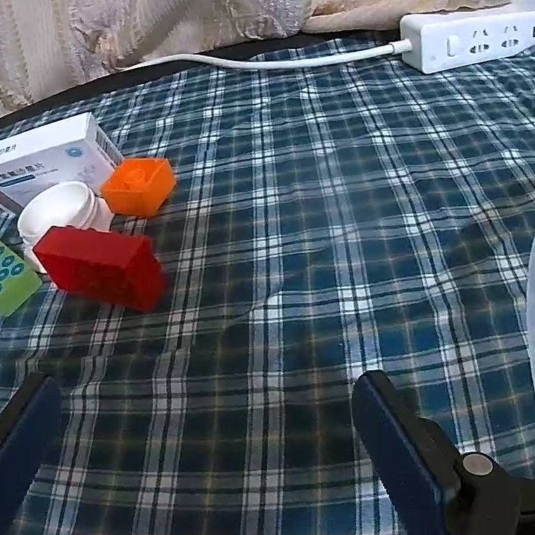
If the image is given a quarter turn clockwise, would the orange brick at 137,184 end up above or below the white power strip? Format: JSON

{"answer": "above"}

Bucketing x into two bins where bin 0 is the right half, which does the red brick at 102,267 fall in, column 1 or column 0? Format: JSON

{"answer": "column 1"}

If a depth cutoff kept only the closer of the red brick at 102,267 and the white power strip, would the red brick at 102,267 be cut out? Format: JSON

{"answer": "no"}

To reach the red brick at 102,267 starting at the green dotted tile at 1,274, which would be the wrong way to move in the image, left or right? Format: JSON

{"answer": "left"}

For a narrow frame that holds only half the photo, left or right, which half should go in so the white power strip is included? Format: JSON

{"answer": "right"}

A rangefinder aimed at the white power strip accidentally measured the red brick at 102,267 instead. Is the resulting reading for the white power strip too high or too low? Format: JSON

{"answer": "too low"}

